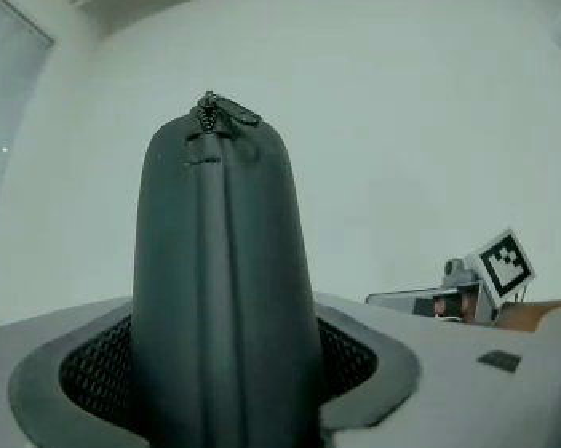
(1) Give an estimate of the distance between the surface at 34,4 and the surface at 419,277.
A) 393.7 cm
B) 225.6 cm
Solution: B
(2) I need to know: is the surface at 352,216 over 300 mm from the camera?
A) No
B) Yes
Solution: B
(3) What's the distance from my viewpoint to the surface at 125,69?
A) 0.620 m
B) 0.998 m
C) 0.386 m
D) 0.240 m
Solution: B
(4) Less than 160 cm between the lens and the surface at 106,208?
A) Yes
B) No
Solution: A
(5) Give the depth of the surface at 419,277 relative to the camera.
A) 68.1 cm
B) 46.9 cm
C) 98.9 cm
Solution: A
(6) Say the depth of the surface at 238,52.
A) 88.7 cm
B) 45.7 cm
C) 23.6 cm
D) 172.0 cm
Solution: A
